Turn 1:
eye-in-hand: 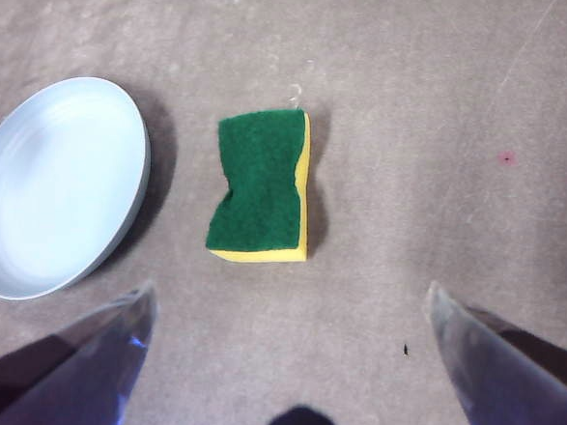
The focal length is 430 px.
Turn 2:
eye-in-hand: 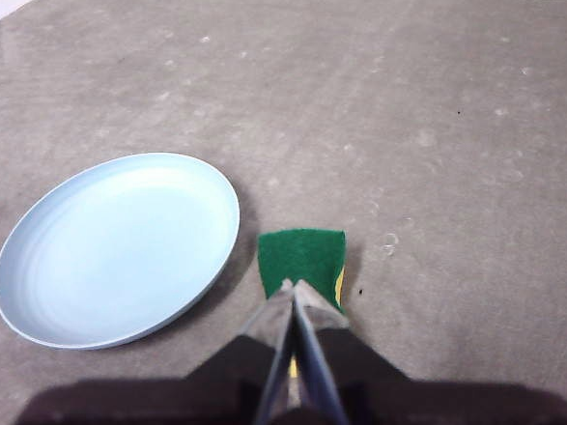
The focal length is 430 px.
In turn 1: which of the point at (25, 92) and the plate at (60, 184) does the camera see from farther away point at (25, 92)
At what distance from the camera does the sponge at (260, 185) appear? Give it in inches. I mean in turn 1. 11.3
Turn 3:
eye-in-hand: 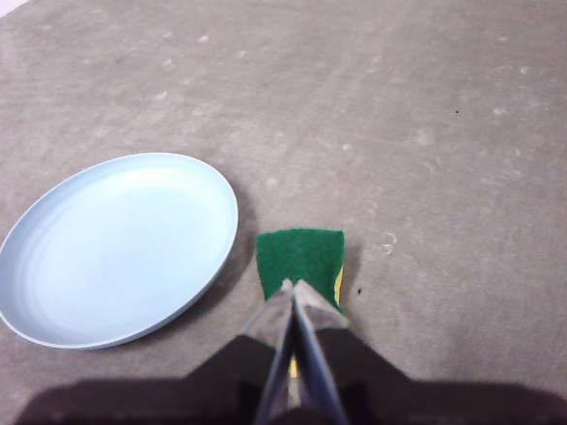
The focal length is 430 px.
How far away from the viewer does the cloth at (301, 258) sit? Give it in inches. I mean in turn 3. 12.0
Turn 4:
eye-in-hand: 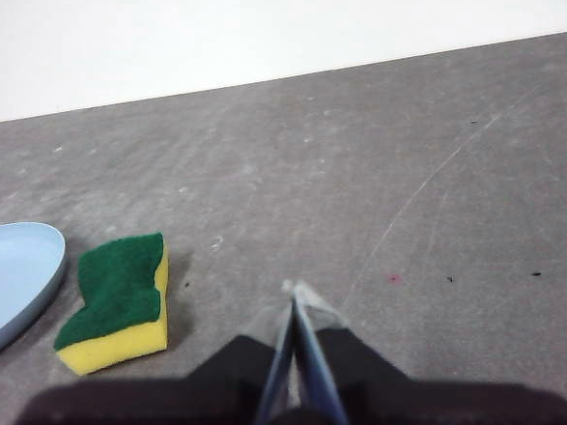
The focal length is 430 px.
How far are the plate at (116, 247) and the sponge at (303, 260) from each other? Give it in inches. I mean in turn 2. 6.8
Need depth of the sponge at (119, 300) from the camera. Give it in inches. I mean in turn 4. 11.3
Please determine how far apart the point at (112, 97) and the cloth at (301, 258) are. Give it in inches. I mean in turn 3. 14.8
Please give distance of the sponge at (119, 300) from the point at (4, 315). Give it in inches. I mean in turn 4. 5.2
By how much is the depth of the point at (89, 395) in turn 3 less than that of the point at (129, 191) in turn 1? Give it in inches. 12.0
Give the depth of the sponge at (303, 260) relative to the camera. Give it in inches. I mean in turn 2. 12.0
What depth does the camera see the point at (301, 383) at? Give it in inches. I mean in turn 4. 4.6
